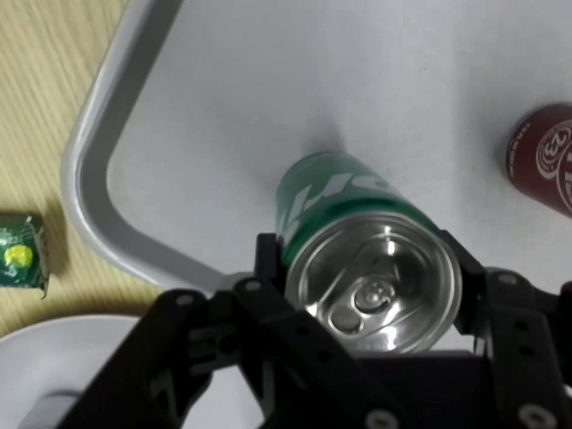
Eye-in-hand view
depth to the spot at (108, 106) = 230 millimetres
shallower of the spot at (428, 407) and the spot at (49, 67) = The spot at (428, 407)
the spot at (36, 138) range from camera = 247 millimetres
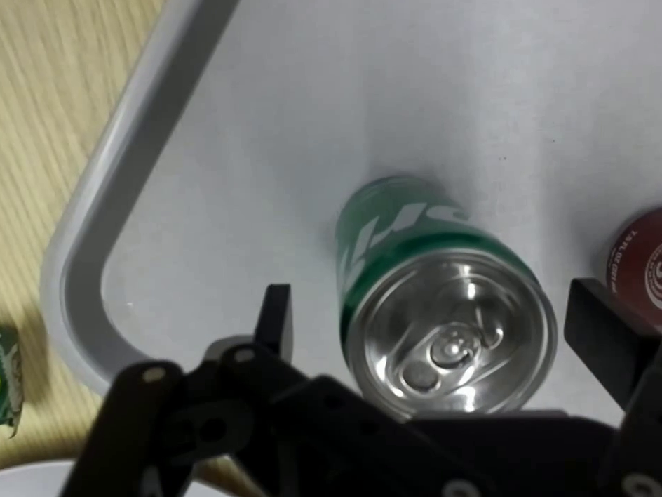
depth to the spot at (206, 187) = 228 millimetres
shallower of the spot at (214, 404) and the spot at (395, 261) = The spot at (214, 404)
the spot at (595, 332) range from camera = 144 millimetres
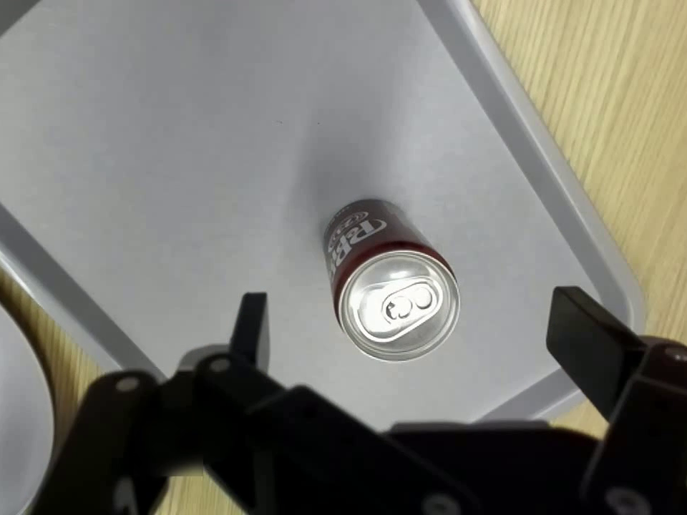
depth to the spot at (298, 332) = 348 millimetres
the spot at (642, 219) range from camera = 345 millimetres
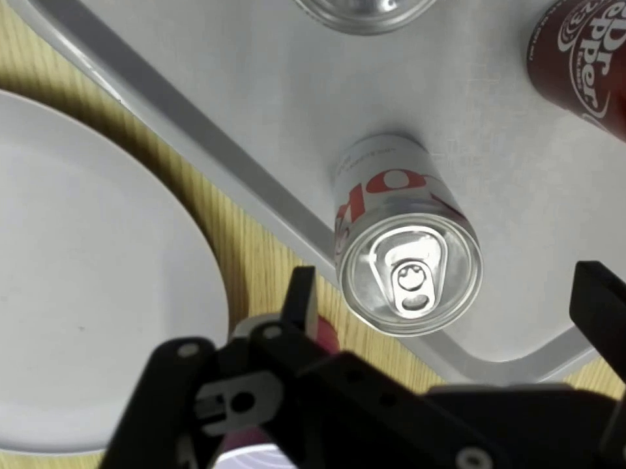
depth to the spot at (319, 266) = 278 millimetres
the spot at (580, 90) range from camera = 188 millimetres
